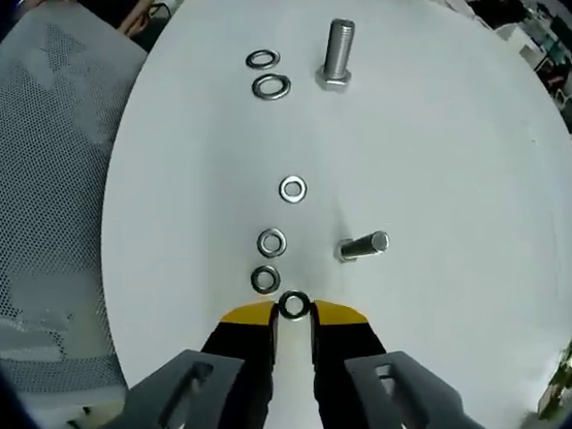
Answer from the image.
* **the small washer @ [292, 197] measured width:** 1.9 cm
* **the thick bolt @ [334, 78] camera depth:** 16.8 cm
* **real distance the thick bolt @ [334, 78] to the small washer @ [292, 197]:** 11.6 cm
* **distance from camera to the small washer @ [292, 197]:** 15.2 cm
